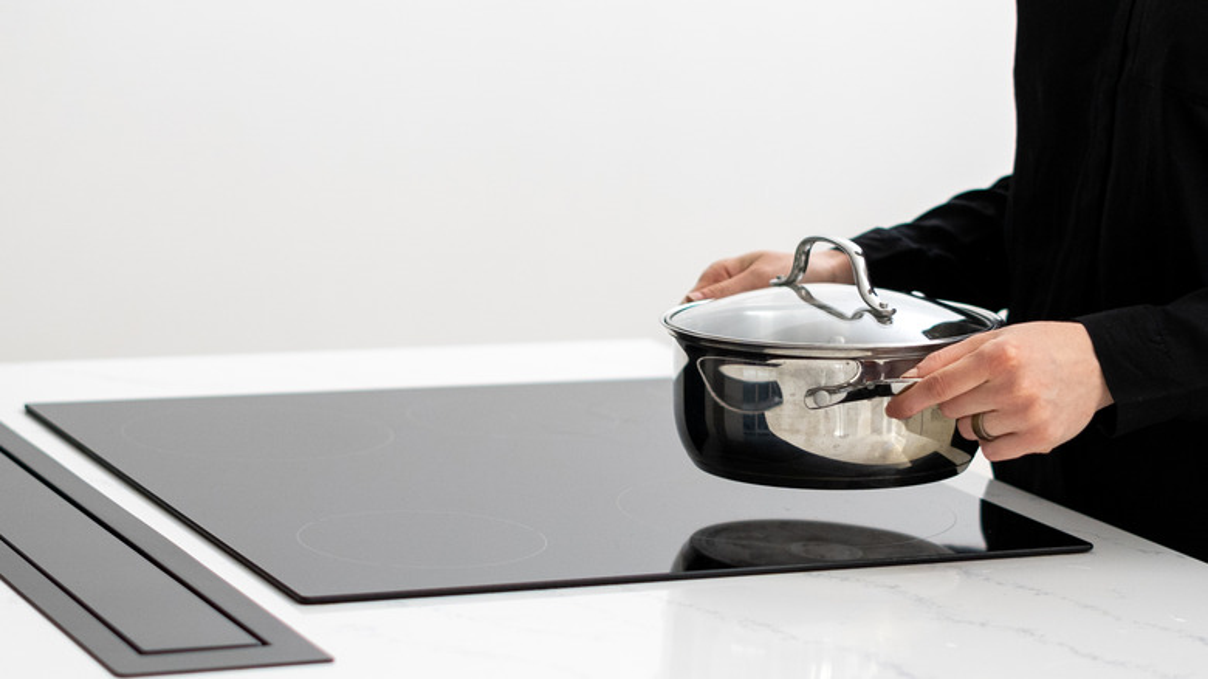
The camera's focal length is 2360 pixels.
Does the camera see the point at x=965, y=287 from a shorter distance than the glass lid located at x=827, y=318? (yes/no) no
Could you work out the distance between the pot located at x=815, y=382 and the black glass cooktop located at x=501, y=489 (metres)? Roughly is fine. 0.3
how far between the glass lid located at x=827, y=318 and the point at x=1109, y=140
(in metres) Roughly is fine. 0.4
